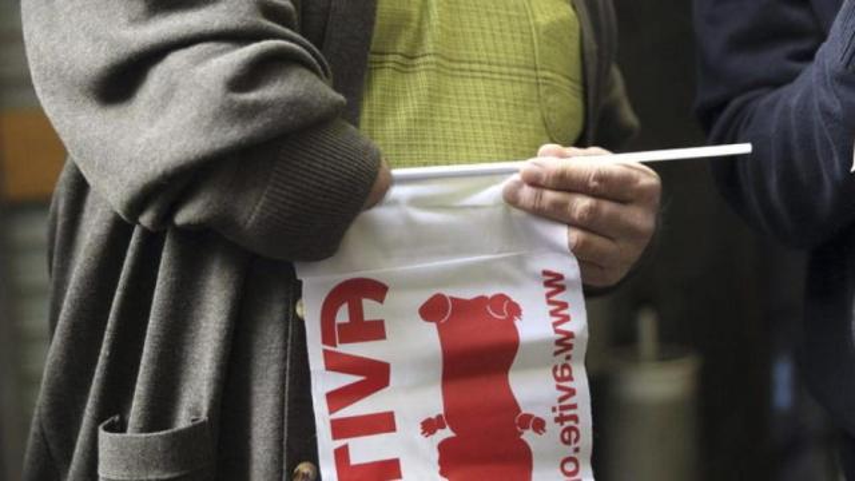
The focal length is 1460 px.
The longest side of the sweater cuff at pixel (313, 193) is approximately 9.9 centimetres.
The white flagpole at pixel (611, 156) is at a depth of 101.8 centimetres.
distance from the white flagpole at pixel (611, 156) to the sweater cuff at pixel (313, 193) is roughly 22.1 centimetres
